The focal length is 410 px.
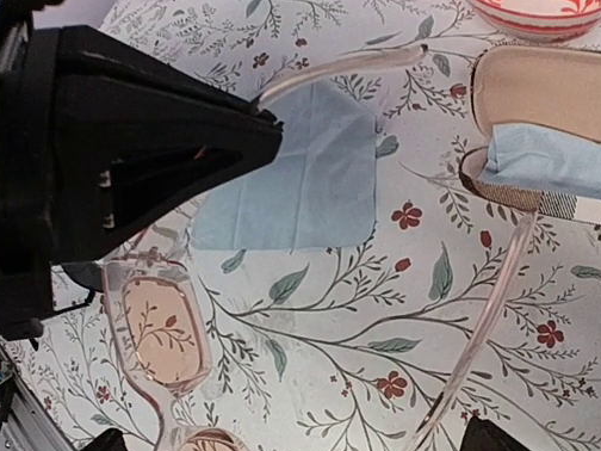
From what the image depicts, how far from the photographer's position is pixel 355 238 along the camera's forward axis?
241 mm

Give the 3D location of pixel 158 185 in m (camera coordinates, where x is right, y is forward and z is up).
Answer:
(-0.050, 0.136, 0.014)

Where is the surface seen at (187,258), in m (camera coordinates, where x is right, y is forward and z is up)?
(-0.083, 0.293, -0.024)

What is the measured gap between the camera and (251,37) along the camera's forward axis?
0.354 m

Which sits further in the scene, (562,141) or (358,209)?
(358,209)

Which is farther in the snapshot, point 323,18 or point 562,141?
point 323,18

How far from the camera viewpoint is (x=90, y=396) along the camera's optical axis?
29.3cm

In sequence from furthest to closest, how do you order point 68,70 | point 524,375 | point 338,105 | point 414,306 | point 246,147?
1. point 338,105
2. point 414,306
3. point 524,375
4. point 246,147
5. point 68,70

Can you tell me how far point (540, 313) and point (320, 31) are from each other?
10.63 inches

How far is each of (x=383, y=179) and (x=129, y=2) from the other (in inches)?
20.90

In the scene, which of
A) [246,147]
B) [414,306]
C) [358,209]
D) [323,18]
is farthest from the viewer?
[323,18]

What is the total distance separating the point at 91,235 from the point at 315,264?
0.150m

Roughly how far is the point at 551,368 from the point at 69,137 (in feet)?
0.727

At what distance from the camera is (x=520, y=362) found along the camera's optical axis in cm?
17.8

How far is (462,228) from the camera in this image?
216 mm

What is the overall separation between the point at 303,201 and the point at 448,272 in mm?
104

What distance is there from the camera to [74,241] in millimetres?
117

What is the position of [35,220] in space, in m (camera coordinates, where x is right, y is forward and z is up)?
(-0.054, 0.071, 0.002)

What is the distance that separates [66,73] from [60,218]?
0.042m

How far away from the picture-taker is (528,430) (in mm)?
164

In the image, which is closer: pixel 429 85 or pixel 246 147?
pixel 246 147

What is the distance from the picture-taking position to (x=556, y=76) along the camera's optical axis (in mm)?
185

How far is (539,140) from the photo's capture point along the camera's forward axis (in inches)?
7.39
